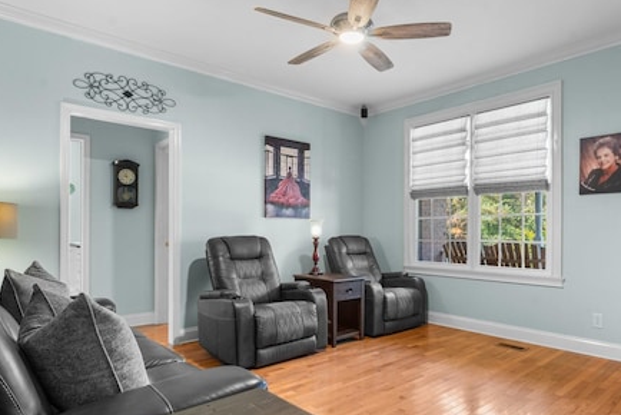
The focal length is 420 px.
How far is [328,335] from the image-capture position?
4167 millimetres

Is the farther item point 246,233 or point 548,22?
point 246,233

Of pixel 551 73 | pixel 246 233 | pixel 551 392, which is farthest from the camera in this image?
pixel 246 233

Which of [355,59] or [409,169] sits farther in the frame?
[409,169]

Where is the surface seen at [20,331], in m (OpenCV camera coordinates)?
(-0.98, 0.43, 1.53)

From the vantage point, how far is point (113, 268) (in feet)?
16.7

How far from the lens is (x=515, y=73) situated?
409cm

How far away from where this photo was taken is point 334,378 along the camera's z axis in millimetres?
3122

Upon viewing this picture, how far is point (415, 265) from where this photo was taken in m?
5.01

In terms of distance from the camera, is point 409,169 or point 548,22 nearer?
point 548,22

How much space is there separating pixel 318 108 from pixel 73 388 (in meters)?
4.44

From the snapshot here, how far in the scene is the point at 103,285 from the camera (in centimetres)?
501

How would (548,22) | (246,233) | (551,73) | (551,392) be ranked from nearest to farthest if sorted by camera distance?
(551,392), (548,22), (551,73), (246,233)

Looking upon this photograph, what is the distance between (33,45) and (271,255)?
8.54 ft

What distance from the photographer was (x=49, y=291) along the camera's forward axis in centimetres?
188

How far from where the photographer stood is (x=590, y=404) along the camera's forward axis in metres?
2.43

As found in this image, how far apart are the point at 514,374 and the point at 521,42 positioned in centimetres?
281

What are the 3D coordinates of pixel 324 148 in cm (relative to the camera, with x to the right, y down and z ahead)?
(20, -74, 534)

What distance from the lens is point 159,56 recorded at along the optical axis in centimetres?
416

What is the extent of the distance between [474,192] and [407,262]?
1229 mm

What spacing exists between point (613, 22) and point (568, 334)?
2.68 meters

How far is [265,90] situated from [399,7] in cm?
210

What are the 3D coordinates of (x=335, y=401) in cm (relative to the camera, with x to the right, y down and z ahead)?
(17, 128, 269)
